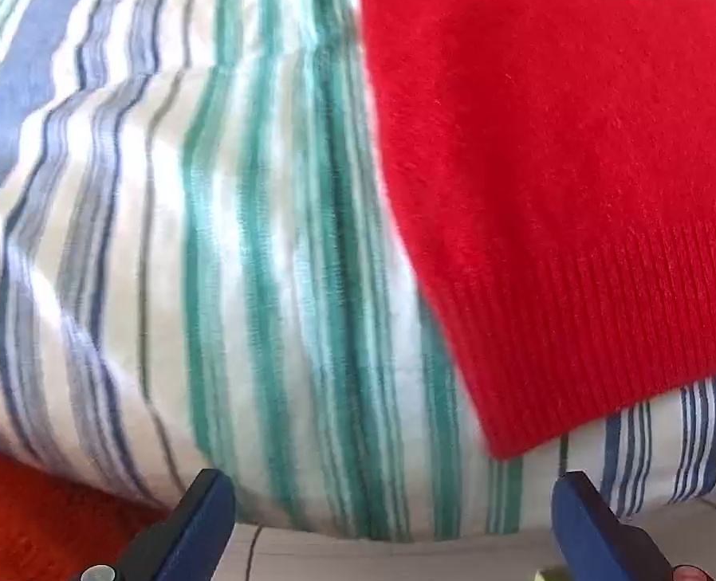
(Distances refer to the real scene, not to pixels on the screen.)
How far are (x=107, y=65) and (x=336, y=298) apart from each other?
0.160 m

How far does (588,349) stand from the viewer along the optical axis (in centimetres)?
12.9

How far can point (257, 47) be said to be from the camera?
0.179m

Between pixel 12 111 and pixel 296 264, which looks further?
pixel 12 111

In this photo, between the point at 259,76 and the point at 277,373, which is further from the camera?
the point at 259,76

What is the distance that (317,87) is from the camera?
0.166 m

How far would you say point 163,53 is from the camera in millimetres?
185

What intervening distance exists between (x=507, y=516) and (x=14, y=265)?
0.195m

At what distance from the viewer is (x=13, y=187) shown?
0.167m

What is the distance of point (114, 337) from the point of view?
0.141 metres

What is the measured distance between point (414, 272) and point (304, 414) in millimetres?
51

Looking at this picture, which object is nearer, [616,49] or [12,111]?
[616,49]

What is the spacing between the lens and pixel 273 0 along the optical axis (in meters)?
0.186

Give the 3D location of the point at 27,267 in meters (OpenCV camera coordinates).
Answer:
(-0.121, -0.012, 0.151)

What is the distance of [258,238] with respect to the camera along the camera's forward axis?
0.147 m

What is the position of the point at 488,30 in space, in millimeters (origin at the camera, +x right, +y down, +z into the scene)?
(47, -101, 165)

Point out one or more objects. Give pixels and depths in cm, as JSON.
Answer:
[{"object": "striped duvet", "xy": [117, 217], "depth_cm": 15.5}, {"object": "sweater", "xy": [635, 161], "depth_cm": 14.2}]

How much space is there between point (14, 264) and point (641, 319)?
21.4cm
